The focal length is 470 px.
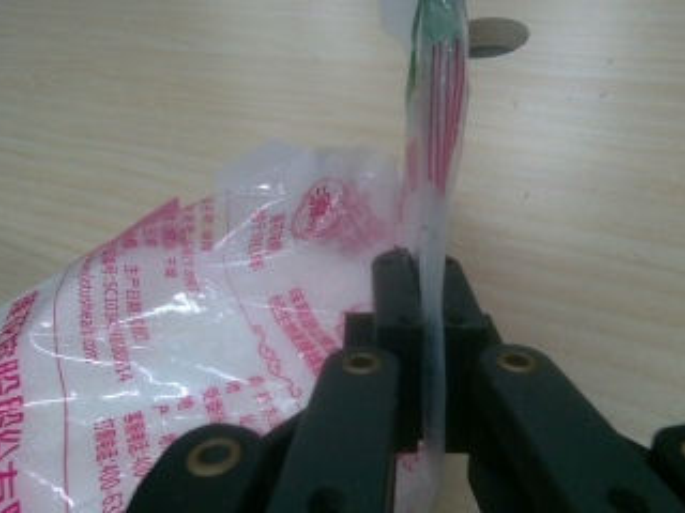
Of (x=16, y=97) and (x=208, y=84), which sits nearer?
(x=208, y=84)

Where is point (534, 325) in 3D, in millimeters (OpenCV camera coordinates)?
(59, 21, 140)

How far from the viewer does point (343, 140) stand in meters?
0.22

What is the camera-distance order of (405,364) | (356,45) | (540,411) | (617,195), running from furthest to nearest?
1. (356,45)
2. (617,195)
3. (405,364)
4. (540,411)

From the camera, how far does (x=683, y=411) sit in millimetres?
115

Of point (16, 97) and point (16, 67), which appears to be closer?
point (16, 97)

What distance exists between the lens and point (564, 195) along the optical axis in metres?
0.17

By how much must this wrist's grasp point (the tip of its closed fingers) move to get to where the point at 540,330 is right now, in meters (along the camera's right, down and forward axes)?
(0.045, 0.016, 0.027)

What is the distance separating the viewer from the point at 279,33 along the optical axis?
31.7 centimetres

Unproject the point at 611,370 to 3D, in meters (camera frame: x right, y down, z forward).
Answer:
(0.075, 0.032, 0.126)

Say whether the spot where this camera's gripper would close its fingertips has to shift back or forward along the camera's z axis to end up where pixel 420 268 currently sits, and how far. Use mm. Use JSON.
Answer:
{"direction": "back", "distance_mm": 18}

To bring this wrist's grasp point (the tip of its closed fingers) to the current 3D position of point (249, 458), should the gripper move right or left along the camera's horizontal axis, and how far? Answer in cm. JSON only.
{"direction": "left", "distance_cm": 2.6}

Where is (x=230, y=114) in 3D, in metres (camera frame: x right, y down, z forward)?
(-0.061, -0.078, 0.259)

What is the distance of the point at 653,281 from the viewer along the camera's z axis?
0.14 m

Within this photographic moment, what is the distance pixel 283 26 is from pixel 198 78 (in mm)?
73

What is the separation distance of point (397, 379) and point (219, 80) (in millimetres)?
268

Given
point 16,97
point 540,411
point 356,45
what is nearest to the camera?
point 540,411

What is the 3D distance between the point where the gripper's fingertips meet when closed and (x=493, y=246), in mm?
65

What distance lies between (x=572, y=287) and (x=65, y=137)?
0.926 ft

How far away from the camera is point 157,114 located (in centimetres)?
27.6

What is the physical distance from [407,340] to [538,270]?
3.65 inches

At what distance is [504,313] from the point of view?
0.476ft

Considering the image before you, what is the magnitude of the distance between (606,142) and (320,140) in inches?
4.99

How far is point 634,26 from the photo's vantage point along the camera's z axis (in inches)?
9.36

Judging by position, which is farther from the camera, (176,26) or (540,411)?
(176,26)

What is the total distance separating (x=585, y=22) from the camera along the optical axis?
250 mm

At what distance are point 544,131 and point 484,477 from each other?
0.553ft
